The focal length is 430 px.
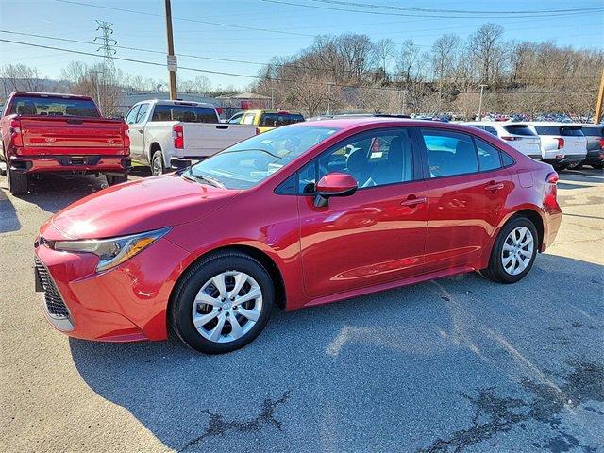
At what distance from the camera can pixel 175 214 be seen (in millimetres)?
2781

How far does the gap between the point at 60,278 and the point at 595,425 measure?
3.21m

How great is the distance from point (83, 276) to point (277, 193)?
1348mm

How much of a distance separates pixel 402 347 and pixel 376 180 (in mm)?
1311

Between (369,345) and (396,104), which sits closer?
(369,345)

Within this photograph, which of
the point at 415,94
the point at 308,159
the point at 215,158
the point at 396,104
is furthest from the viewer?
the point at 415,94

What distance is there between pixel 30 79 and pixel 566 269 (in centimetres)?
6040

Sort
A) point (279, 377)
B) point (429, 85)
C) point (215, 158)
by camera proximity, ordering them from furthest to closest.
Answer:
point (429, 85) → point (215, 158) → point (279, 377)

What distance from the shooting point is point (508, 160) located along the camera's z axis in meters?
4.29

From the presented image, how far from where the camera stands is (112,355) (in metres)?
2.95

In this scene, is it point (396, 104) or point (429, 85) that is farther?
point (429, 85)

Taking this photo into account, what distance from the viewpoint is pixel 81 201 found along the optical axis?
11.1 ft

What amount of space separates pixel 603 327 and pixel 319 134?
284 cm

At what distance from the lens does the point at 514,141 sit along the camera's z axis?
529 inches

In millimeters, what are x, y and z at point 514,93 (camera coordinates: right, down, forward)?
(31092, -19372, 63125)

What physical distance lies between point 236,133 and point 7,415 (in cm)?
781

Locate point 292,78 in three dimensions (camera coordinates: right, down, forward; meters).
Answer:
(-1.51, -22.43, 65.62)

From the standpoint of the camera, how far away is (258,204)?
299 centimetres

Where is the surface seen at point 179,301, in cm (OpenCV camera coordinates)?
(-79, 48, 278)

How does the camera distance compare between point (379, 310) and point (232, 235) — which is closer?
point (232, 235)

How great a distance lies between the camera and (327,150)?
3326 mm

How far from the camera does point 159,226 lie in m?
2.71

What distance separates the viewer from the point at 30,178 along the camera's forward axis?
964 centimetres
